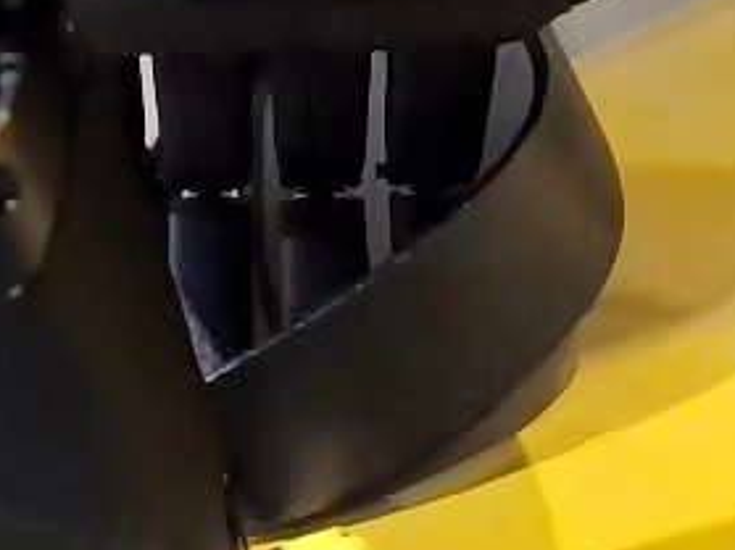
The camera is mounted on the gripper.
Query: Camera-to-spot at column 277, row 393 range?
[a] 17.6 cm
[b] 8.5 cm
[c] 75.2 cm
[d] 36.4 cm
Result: [b] 8.5 cm
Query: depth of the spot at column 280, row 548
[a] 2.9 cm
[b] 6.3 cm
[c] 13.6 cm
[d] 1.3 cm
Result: [c] 13.6 cm
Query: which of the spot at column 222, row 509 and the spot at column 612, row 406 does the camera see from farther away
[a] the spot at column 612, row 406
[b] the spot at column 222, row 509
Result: [a] the spot at column 612, row 406
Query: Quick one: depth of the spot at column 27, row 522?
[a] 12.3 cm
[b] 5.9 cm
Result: [b] 5.9 cm
